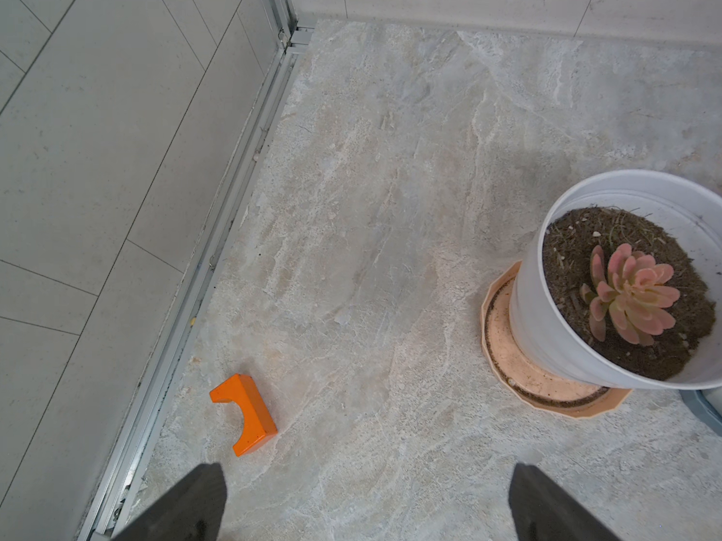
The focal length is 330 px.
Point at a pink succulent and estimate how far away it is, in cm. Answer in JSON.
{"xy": [634, 296], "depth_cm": 20.7}
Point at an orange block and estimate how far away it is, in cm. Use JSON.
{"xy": [236, 391], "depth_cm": 28.4}
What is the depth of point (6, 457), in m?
0.257
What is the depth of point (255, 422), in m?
0.274
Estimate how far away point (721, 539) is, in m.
0.248
